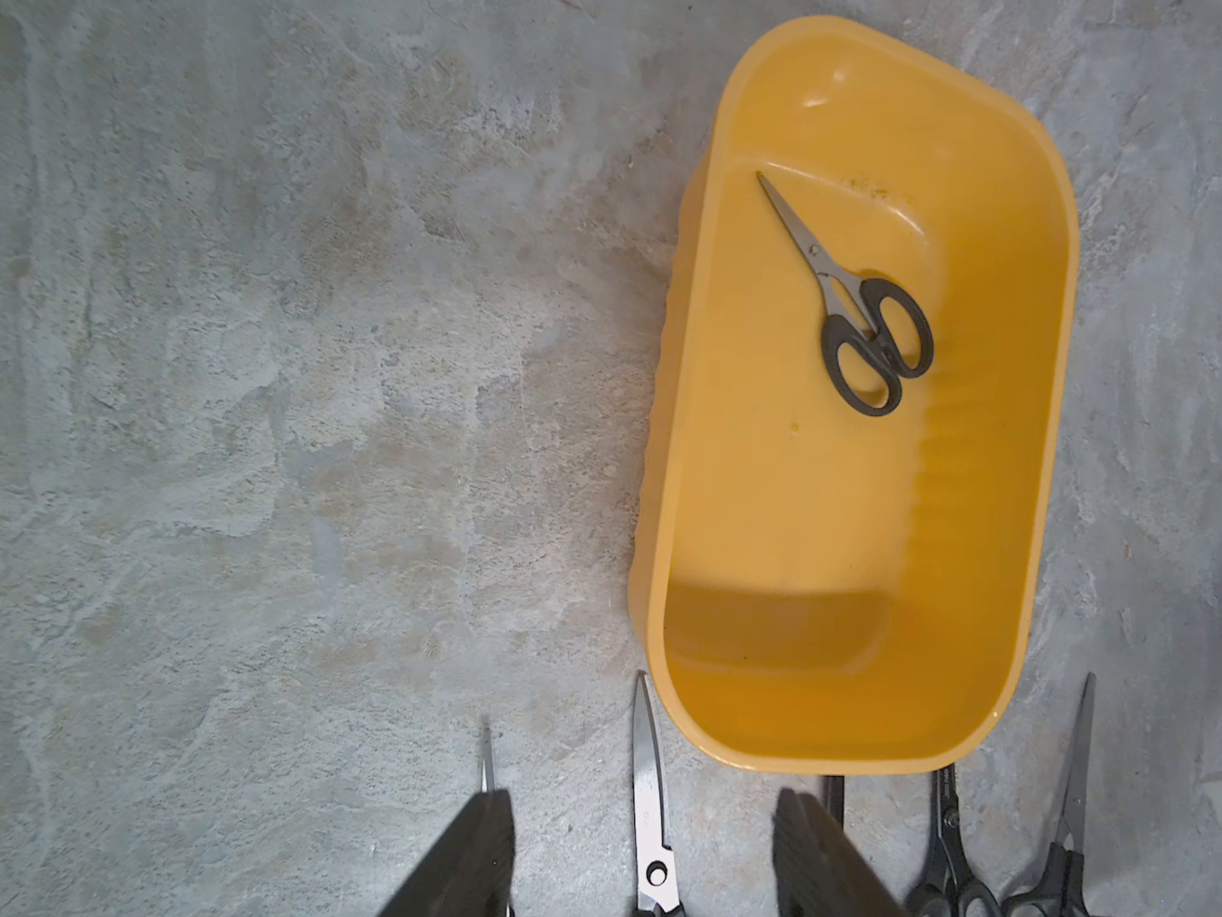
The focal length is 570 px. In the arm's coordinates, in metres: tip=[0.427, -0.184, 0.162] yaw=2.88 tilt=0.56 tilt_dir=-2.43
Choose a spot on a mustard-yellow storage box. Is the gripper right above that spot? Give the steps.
Mustard-yellow storage box: at (790, 499)
Where the gripper would land: (532, 612)
Error right in the image ~ 0.116 m
Error up in the image ~ 0.041 m
Image right, in the arm's axes = (cos(yaw), sin(yaw)) = (cos(2.88), sin(2.88)) = (-0.966, 0.259)
Image up, in the arm's axes = (-sin(yaw), cos(yaw)) = (-0.259, -0.966)
Move = error right * image right + error up * image up = 0.116 * (-0.966, 0.259) + 0.041 * (-0.259, -0.966) = (-0.123, -0.010) m
New position = tip + move = (0.427, -0.184) + (-0.123, -0.010) = (0.304, -0.194) m
Distance to move = sqrt((-0.123)**2 + (-0.010)**2) = 0.123 m
Lined up (within 0.02 m)? 0.123 >= 0.02, so no
